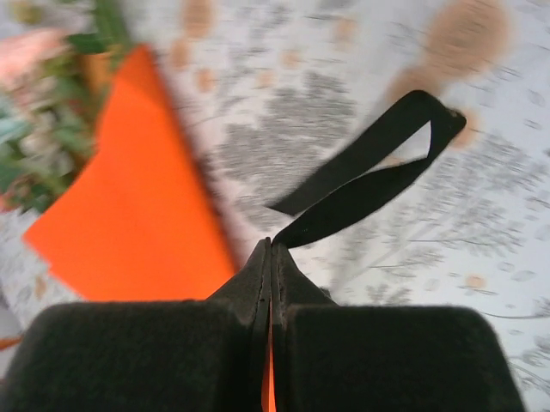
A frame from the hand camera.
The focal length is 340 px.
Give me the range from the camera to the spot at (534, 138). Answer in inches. 7.8 inches.
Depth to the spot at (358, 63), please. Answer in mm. 240 millimeters.
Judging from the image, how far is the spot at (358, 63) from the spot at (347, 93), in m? 0.021 meters.
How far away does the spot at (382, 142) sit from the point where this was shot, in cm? 24.4 centimeters.
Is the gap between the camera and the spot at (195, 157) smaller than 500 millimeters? Yes.
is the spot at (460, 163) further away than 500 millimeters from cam No.
